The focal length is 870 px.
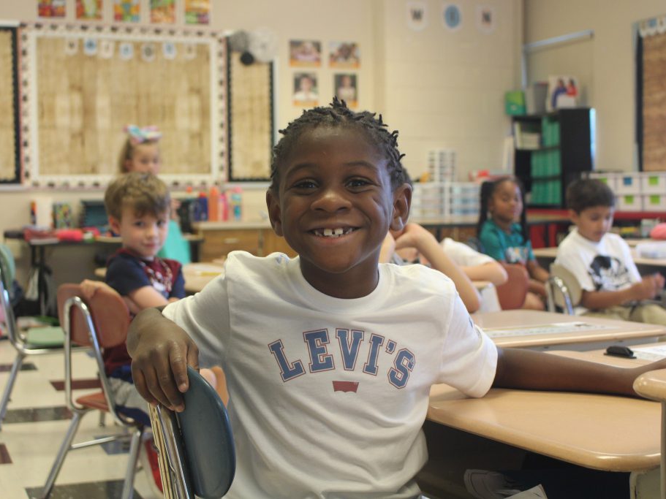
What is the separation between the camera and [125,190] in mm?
2686

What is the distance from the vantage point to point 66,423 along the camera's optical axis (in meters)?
3.78

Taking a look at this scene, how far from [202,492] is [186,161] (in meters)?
6.61

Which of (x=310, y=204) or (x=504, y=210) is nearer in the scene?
(x=310, y=204)

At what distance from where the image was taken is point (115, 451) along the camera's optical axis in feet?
11.1

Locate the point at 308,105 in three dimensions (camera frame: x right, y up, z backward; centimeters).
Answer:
(-22, 130, -785)

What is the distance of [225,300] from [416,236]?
148cm

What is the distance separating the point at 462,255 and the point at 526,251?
0.91m

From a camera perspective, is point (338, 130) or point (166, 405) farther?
point (338, 130)

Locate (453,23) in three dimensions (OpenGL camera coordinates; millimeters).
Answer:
(1138, 2131, -8236)

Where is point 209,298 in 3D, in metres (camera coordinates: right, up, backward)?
(-0.18, -0.07, -1.30)

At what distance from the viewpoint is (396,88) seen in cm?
795

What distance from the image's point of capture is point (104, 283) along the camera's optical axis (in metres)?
2.52

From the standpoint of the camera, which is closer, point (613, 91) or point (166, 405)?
point (166, 405)

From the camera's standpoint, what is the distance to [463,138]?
8268mm

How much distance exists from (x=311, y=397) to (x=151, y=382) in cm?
28

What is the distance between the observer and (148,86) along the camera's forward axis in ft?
24.0

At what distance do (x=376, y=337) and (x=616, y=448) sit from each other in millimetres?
366

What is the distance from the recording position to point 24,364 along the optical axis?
5.26 m

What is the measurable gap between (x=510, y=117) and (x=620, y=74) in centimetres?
120

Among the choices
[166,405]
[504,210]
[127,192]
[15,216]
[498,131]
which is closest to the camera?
[166,405]

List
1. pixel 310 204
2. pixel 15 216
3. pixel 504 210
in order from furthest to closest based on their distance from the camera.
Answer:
pixel 15 216
pixel 504 210
pixel 310 204

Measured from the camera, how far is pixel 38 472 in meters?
3.10
